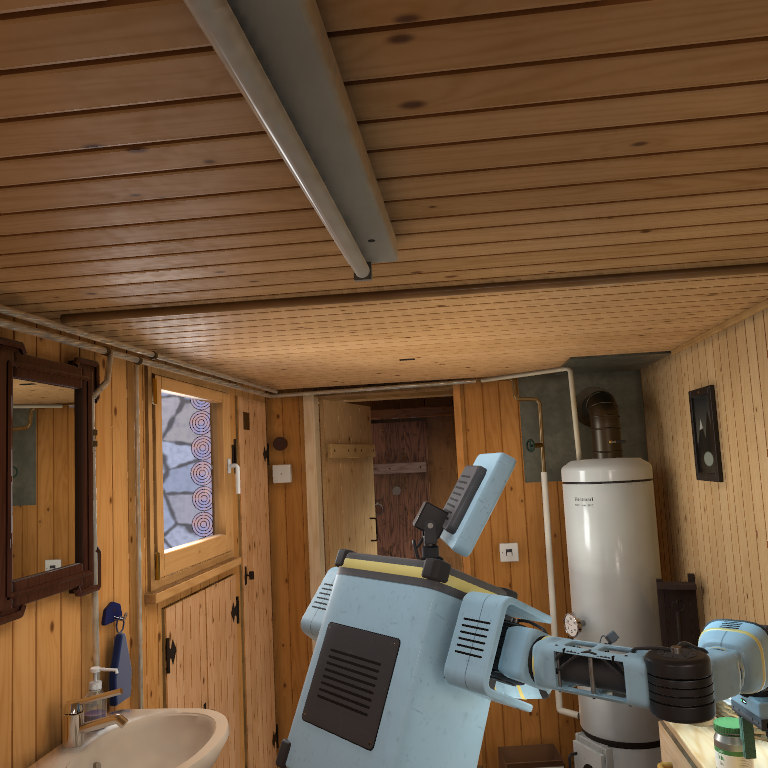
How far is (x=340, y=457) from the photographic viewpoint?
3931 millimetres

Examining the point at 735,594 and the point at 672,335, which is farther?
the point at 672,335

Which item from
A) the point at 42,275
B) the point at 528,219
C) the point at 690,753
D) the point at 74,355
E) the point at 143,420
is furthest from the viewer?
the point at 143,420

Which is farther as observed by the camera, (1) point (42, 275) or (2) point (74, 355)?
(2) point (74, 355)

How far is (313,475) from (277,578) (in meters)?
0.54

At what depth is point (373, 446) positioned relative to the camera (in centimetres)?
441.7

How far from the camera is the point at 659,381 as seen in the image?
10.481 feet

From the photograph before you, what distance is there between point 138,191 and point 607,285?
1.13 metres

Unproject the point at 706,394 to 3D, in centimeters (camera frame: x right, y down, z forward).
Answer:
(112.4, 3.7, 254.9)

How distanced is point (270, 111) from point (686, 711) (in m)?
1.00

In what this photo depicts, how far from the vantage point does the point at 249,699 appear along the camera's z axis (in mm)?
3146

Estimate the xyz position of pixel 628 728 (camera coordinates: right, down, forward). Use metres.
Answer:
(0.964, 1.359, 2.884)

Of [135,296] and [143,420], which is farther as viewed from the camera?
[143,420]

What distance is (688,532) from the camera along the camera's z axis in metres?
2.90

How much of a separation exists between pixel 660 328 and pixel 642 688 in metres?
1.53

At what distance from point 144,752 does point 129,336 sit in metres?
1.10

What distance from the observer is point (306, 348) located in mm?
2458

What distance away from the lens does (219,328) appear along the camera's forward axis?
6.668 feet

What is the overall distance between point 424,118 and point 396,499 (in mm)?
4868

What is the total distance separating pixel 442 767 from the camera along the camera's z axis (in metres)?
1.35

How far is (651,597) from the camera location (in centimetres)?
295.5

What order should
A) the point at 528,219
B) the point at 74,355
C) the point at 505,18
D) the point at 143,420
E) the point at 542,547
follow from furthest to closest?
the point at 542,547 > the point at 143,420 > the point at 74,355 > the point at 528,219 > the point at 505,18

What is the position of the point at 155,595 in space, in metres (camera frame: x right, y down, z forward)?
(-0.701, 0.649, 2.242)
